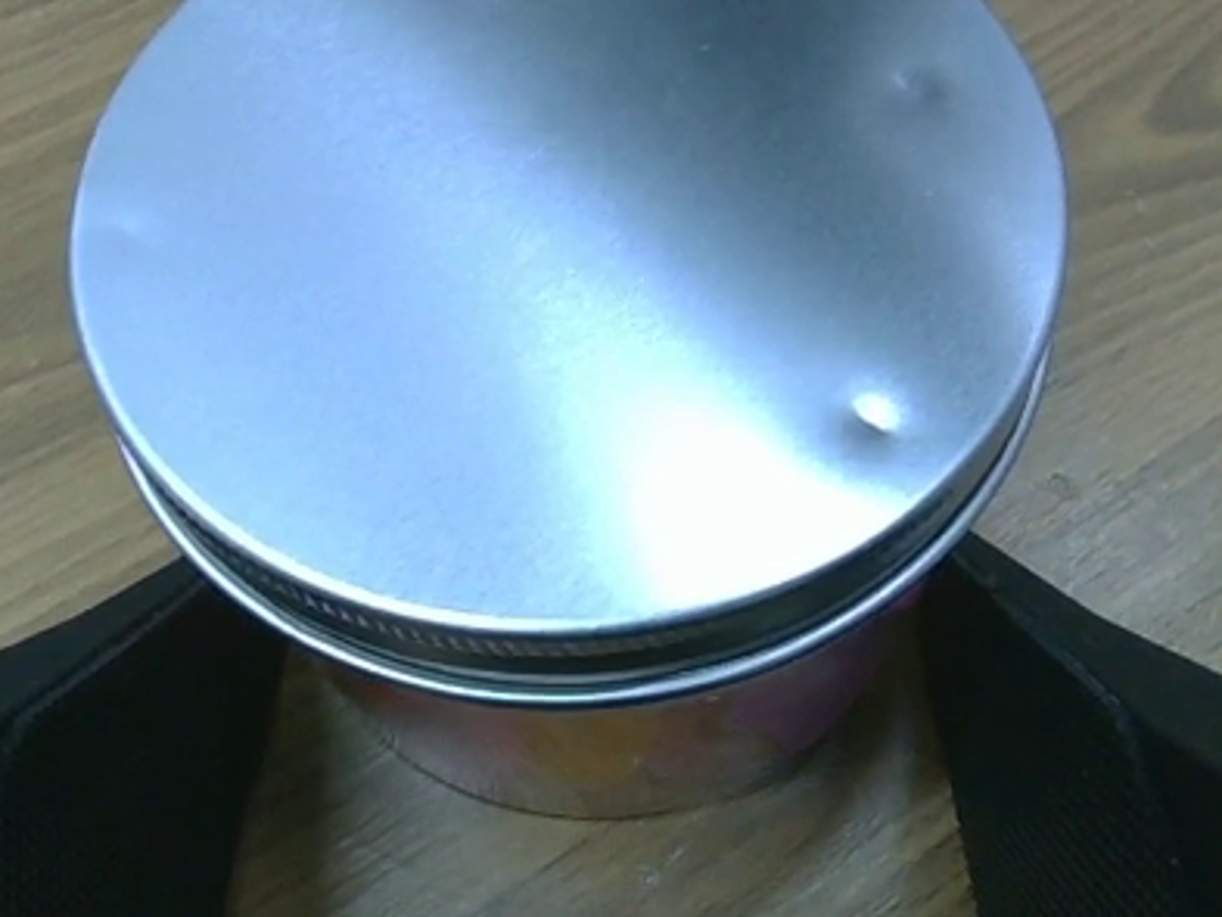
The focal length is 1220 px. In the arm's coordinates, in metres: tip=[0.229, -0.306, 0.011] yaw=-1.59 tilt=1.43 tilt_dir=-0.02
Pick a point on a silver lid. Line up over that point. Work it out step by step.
Silver lid: at (564, 262)
Going straight down, the gripper lands at: (599, 553)
Error right in the image ≈ 0.000 m
Error up in the image ≈ -0.004 m
Image right, in the arm's axes = (cos(yaw), sin(yaw)) = (cos(-1.59), sin(-1.59)) = (-0.019, -1.000)
Image up, in the arm's axes = (-sin(yaw), cos(yaw)) = (1.000, -0.019)
Move = error right × image right + error up × image up = 0.000 × (-0.019, -1.000) + (-0.004) × (1.000, -0.019) = (-0.004, 0.000) m
Target = tip + move = (0.229, -0.306) + (-0.004, 0.000) = (0.225, -0.306) m
Distance to move = √((-0.004)² + 0.000²) = 0.004 m
Lined up before moving (within 0.02 m)? 0.004 < 0.02, so yes
